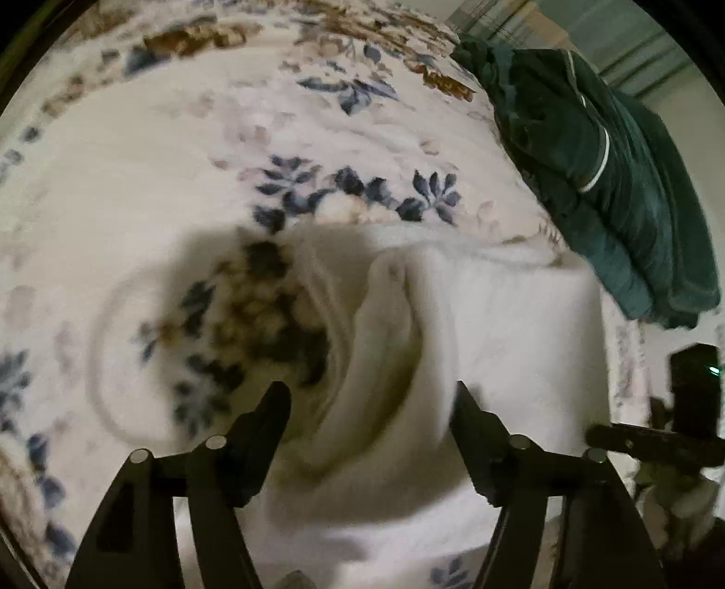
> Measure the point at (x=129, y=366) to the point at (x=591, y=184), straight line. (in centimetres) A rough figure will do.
48
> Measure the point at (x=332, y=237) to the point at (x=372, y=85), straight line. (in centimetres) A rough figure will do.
20
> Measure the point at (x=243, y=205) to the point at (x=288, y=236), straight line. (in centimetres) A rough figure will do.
3
